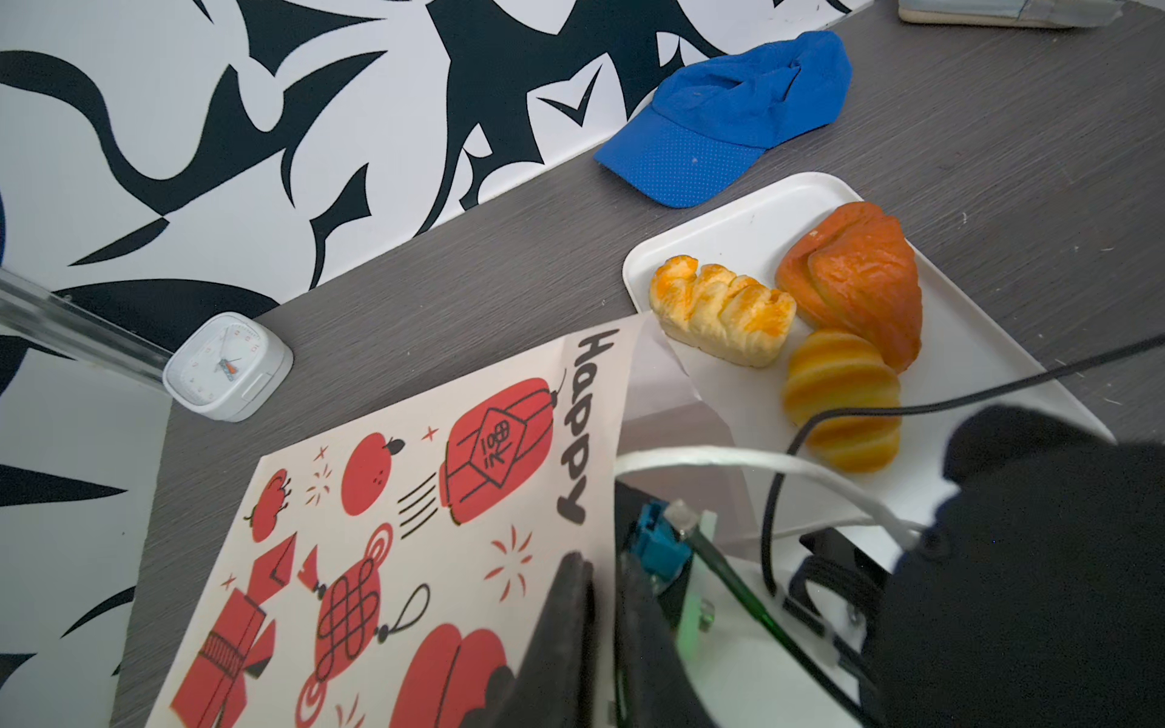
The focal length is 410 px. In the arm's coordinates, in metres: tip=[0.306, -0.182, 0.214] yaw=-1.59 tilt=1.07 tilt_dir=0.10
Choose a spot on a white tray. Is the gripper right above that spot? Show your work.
White tray: pixel (746, 233)
Going straight down, the gripper lands at: (663, 620)
Error right in the picture ≈ 0.109 m
Error up in the picture ≈ 0.287 m
Picture right, in the arm's axes = (cos(yaw), sin(yaw)) = (cos(-1.59), sin(-1.59)) = (-0.019, -1.000)
Picture up, in the arm's axes = (-sin(yaw), cos(yaw)) = (1.000, -0.019)
Move = error right · picture right + error up · picture up = 0.109 · (-0.019, -1.000) + 0.287 · (1.000, -0.019) = (0.285, -0.114) m
Goal = tip + move = (0.306, -0.182) + (0.285, -0.114) = (0.591, -0.296) m
Distance to move = √(0.285² + (-0.114)²) = 0.307 m
Lined up (within 0.02 m)? 0.307 ≥ 0.02, so no
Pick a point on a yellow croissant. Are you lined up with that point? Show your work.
Yellow croissant: pixel (718, 312)
Going straight down, the gripper lands at: (663, 620)
Error right in the picture ≈ 0.064 m
Error up in the picture ≈ 0.180 m
Picture right, in the arm's axes = (cos(yaw), sin(yaw)) = (cos(-1.59), sin(-1.59)) = (-0.019, -1.000)
Picture up, in the arm's axes = (-sin(yaw), cos(yaw)) = (1.000, -0.019)
Move = error right · picture right + error up · picture up = 0.064 · (-0.019, -1.000) + 0.180 · (1.000, -0.019) = (0.179, -0.067) m
Goal = tip + move = (0.306, -0.182) + (0.179, -0.067) = (0.485, -0.249) m
Distance to move = √(0.179² + (-0.067)²) = 0.191 m
Lined up (within 0.02 m)? 0.191 ≥ 0.02, so no
